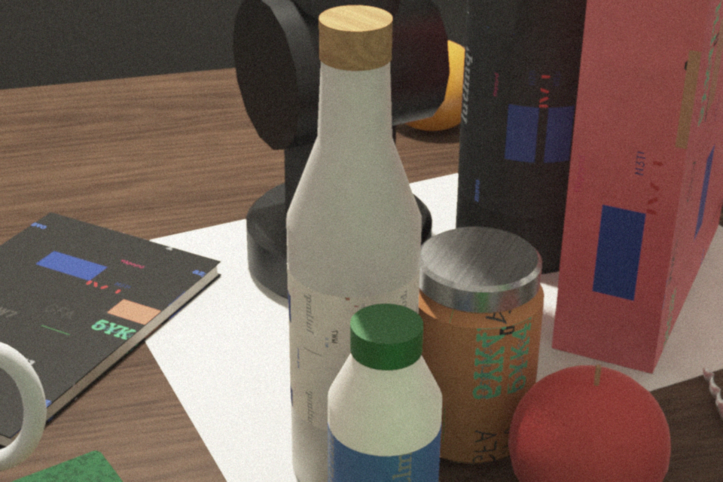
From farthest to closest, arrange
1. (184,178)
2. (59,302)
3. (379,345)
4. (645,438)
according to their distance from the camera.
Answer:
(184,178) → (59,302) → (645,438) → (379,345)

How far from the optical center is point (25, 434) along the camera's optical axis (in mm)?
586

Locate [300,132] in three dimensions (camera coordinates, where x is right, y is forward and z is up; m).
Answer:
(-0.033, 0.699, 0.059)

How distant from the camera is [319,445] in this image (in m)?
0.601

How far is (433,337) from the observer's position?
0.602 meters

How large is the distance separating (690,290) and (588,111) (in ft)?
0.602

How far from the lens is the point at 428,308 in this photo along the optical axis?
0.600 m

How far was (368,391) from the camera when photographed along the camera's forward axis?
52.3cm

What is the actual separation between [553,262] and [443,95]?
13.3 centimetres

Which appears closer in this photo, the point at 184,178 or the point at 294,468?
the point at 294,468

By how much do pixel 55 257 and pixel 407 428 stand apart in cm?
33.9

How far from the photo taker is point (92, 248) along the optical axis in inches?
31.31

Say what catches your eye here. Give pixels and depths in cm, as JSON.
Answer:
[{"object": "bottle", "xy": [346, 222], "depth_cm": 54.1}]

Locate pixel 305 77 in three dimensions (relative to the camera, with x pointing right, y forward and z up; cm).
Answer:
(-3.0, 68.1, 8.7)

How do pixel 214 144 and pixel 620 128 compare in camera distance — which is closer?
pixel 620 128

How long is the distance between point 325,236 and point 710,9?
21.8 centimetres

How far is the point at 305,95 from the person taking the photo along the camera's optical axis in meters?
0.684

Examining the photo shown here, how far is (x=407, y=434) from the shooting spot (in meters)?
0.526
